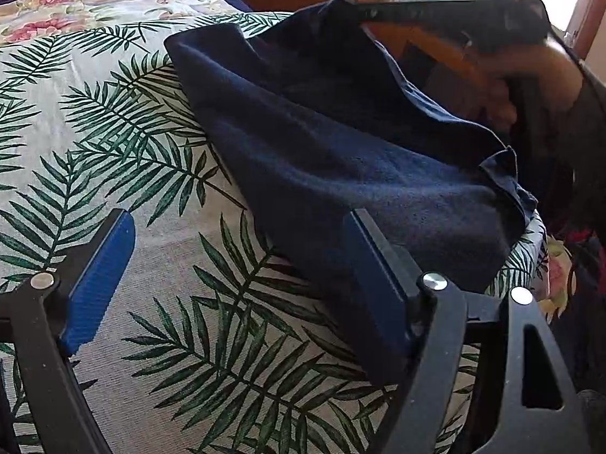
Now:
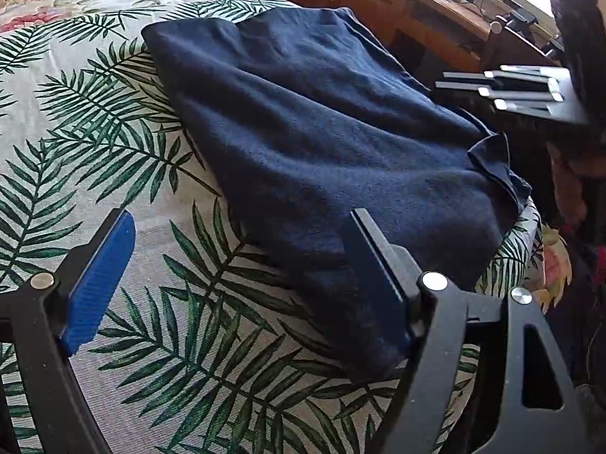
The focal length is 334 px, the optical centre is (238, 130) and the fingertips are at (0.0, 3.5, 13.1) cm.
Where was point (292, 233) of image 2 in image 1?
[313, 244]
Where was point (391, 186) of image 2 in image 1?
[408, 201]
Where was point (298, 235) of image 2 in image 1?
[318, 246]
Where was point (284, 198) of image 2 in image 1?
[308, 212]
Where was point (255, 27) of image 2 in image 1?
[273, 41]
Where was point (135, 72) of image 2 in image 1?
[158, 86]
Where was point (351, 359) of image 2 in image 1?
[369, 364]
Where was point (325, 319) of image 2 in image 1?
[346, 327]
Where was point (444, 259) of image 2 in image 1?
[453, 269]
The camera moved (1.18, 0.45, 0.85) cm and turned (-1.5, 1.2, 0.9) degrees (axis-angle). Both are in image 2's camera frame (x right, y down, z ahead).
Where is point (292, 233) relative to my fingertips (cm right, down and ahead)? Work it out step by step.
Match in image 1: (313, 244)
Lens distortion: too large to triangulate
Depth ≈ 15.8 cm
Right of the camera ≈ 2.7 cm
Down from the camera ≈ 5.1 cm
From the fingertips = (right, down, depth) − fingertips = (2.7, 5.1, 15.8) − (0.0, 3.5, 13.1) = (2.7, 1.6, 2.7) cm
If I closed now, would that point be between the fingertips? no
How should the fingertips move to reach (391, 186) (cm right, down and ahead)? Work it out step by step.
Match in image 1: (408, 201)
Lens distortion: too large to triangulate
Depth ≈ 18.6 cm
Right of the camera ≈ 9.3 cm
Down from the camera ≈ 3.4 cm
From the fingertips = (right, down, depth) − fingertips = (9.3, 3.4, 18.6) − (0.0, 3.5, 13.1) = (9.3, -0.1, 5.5) cm
If I closed now, would that point be between the fingertips? no
